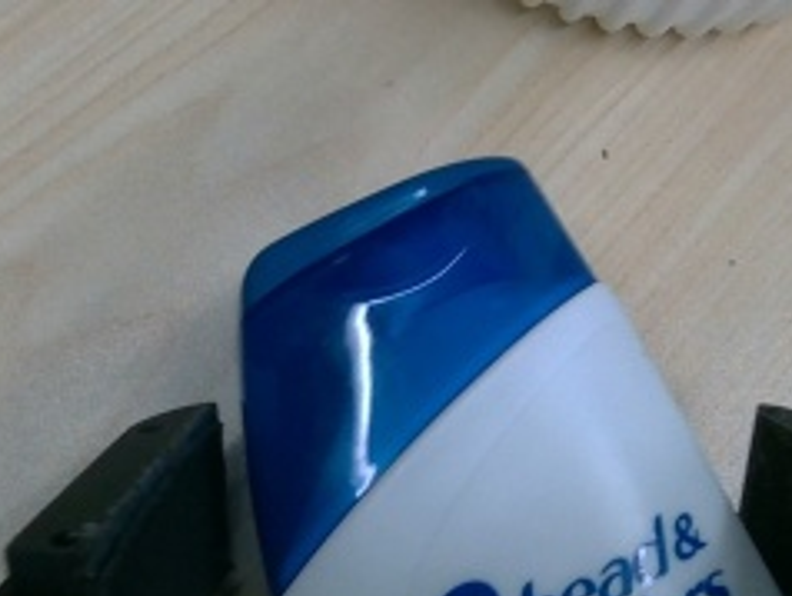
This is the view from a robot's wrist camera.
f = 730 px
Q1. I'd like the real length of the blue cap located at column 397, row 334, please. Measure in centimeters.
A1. It comes to about 4.7 centimeters.

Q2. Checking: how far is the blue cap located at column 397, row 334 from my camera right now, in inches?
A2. It's 3.1 inches away.

